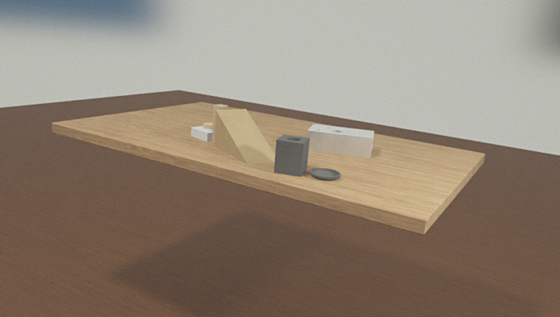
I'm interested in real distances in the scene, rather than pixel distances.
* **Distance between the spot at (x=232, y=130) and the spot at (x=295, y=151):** 21.6 cm
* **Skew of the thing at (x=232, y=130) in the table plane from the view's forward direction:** 35 degrees
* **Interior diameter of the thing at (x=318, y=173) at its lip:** 5.9 cm
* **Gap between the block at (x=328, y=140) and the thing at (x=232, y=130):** 12.7 cm
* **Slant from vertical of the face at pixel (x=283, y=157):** 0 degrees
